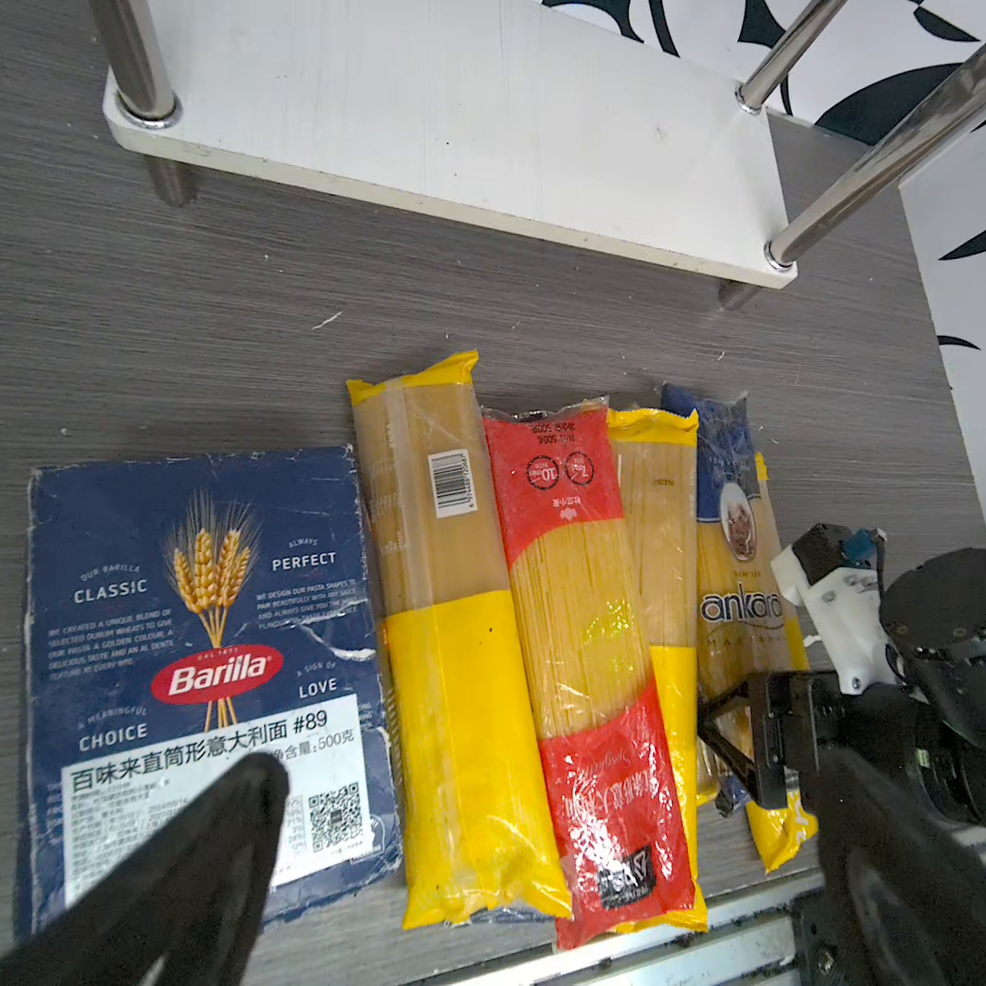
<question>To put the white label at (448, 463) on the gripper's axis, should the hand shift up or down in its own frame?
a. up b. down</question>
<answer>b</answer>
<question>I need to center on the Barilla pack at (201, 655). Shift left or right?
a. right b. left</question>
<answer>b</answer>
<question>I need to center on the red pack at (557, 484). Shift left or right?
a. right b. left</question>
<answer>a</answer>
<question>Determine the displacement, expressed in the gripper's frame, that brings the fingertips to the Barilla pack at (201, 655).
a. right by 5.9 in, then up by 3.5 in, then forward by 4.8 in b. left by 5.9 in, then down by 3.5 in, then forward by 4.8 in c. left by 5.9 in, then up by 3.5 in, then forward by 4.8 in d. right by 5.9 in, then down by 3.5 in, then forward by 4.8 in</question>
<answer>b</answer>
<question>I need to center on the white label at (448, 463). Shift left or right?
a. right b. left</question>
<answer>b</answer>
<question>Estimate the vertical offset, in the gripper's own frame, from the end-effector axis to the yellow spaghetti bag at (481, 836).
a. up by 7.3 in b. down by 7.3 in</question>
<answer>b</answer>
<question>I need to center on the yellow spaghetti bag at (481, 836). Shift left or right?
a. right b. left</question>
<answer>b</answer>
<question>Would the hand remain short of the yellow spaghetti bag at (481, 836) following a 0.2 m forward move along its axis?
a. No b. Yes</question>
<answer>a</answer>
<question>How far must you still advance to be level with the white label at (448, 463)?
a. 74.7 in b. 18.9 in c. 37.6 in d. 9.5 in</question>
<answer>d</answer>
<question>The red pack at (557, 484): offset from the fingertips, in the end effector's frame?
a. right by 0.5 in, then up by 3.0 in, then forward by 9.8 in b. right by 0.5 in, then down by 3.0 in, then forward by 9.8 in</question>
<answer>b</answer>
